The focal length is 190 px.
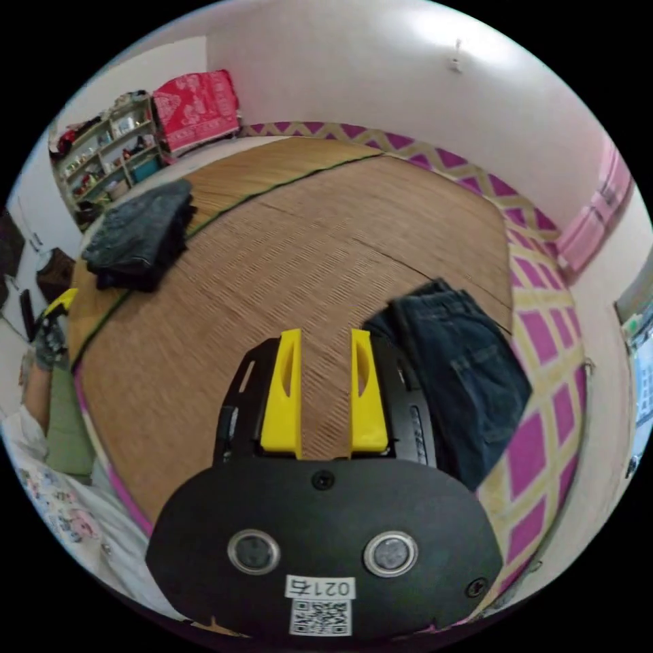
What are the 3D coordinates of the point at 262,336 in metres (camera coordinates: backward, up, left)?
(-0.321, -0.009, 0.115)

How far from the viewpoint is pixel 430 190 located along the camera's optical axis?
751 mm

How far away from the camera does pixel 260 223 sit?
0.484 metres

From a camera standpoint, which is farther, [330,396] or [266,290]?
[266,290]

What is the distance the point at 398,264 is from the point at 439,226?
32.6cm

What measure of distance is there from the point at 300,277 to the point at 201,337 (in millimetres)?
231

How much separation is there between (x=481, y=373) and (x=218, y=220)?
0.784 meters

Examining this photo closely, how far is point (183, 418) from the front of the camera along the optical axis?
24.2cm

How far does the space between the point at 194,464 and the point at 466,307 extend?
1.829 feet

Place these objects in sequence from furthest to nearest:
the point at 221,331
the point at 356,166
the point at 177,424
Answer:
the point at 356,166 > the point at 221,331 > the point at 177,424

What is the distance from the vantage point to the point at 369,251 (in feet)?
1.466

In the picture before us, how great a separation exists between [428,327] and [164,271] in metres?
0.629

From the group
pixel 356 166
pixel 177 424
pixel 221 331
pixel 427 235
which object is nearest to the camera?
pixel 177 424

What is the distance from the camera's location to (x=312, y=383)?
0.290 metres

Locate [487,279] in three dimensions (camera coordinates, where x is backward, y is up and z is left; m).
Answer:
(-0.456, 0.157, -0.484)

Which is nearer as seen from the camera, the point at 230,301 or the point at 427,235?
the point at 230,301

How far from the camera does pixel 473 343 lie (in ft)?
0.954

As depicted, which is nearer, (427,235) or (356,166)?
(427,235)

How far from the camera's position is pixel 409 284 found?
1.322 ft

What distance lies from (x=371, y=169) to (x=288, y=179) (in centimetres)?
48.9

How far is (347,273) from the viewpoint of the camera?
0.404 metres

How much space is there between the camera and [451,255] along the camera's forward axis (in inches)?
19.03

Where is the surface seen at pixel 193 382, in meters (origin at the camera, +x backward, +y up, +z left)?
(-0.273, -0.088, 0.230)
